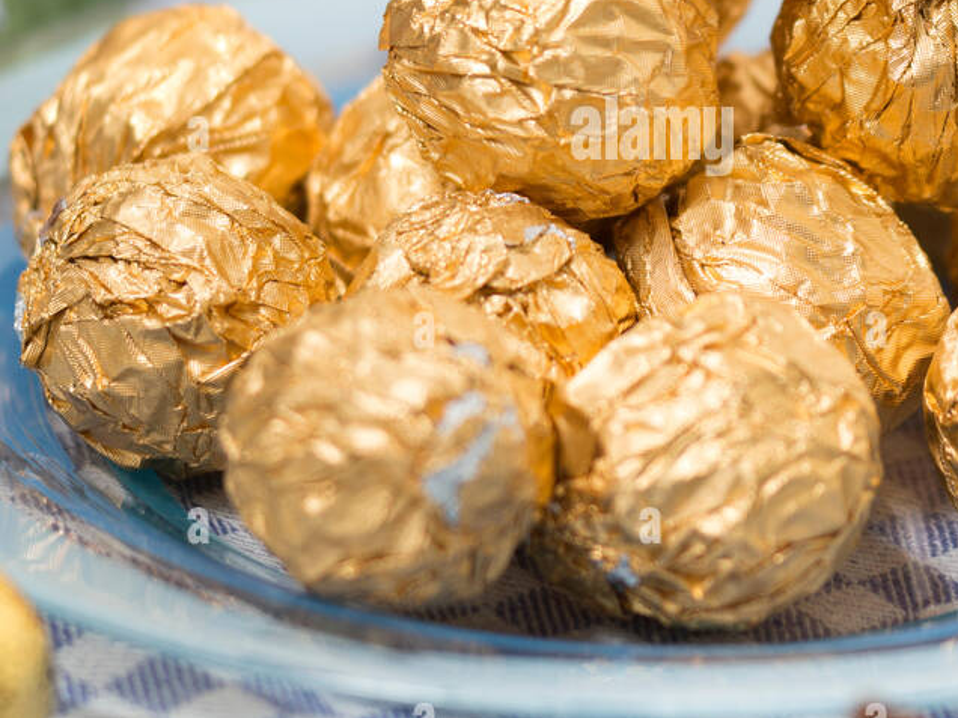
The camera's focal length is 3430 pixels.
**Question:** Any idea how wide the crumpled gold foil wrapper near x=710, y=467 is? A rough figure will do. Spell it out.
**Answer:** three centimetres

**Question:** Could you estimate how far the crumpled gold foil wrapper near x=710, y=467 is from the camera? A rough figure will do. Spell it out.
**Answer:** twenty-nine centimetres

